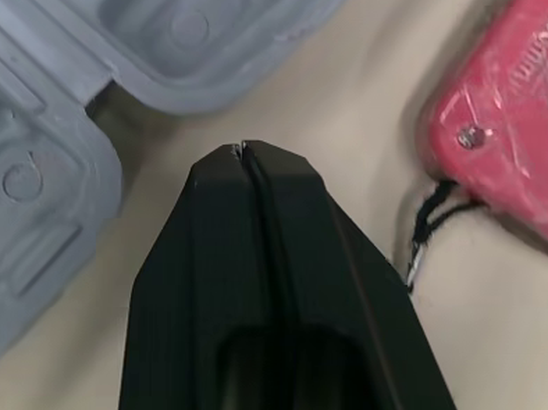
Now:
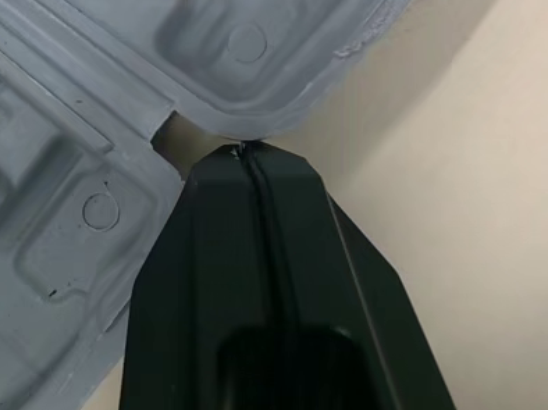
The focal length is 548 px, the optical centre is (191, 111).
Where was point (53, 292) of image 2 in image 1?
moved
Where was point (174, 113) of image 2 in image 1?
moved
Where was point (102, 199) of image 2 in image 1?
moved
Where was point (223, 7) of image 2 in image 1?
moved
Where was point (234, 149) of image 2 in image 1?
on the gripper
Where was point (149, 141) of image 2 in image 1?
moved
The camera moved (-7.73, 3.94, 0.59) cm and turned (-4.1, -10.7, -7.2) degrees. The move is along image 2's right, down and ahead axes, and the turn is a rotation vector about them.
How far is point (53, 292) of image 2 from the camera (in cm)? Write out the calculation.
Match in image 1: it moved, so can't triangulate
Depth by eye ≈ 10.8 cm
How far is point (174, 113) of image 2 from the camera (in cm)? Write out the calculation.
Match in image 1: it moved, so can't triangulate
Depth by eye ≈ 10.4 cm
